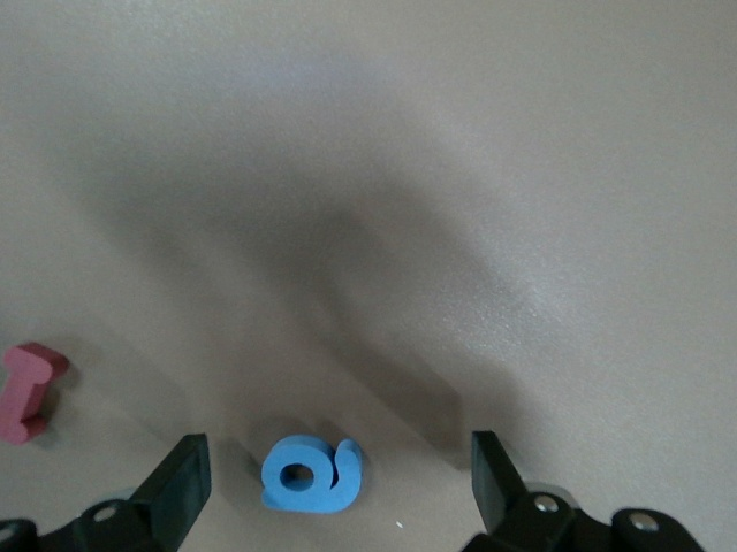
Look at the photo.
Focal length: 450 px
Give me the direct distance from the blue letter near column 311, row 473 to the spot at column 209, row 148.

That's roughly 11.3 cm.

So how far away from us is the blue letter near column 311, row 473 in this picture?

15.1 cm or so.

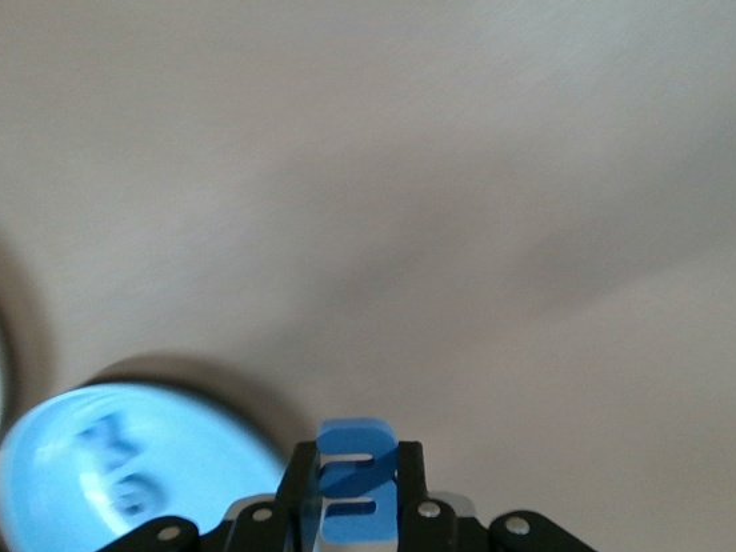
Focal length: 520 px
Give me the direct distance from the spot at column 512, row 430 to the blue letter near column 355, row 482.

That's roughly 14.5 cm.

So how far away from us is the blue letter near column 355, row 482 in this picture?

15.0 cm or so.

